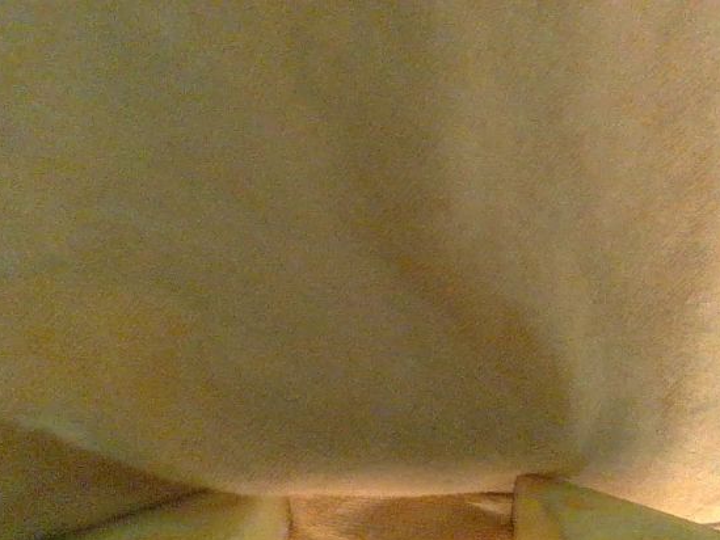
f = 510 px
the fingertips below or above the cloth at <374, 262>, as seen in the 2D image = below
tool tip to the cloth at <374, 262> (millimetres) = 46
